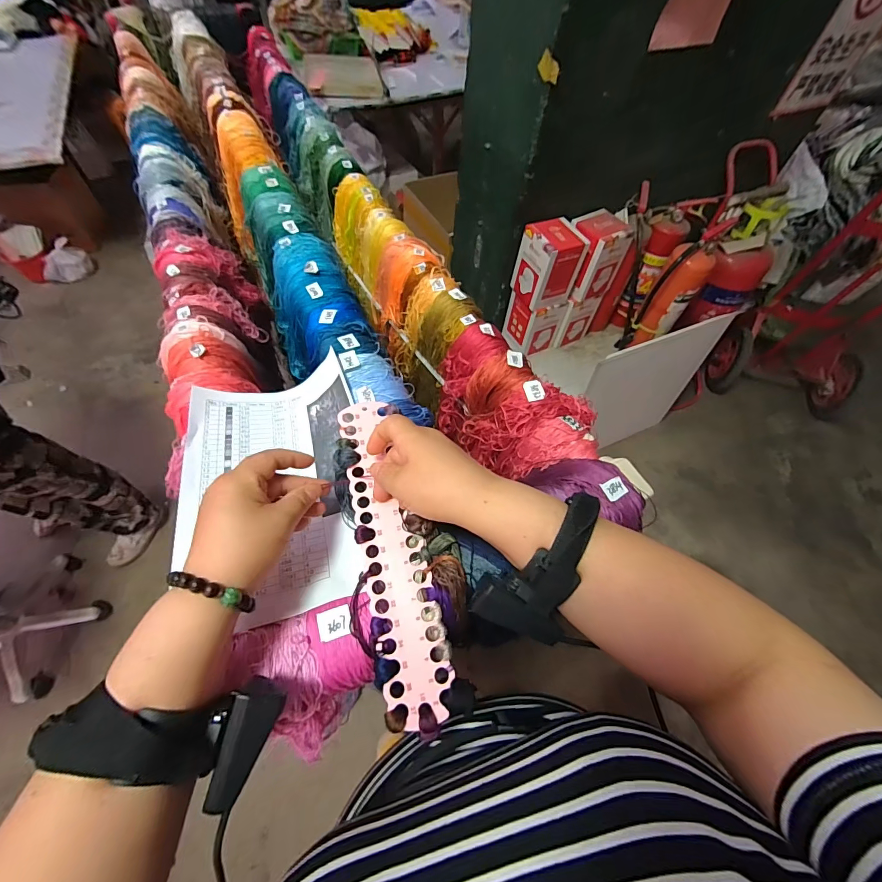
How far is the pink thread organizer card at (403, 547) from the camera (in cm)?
35.9
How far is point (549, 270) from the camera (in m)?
1.16
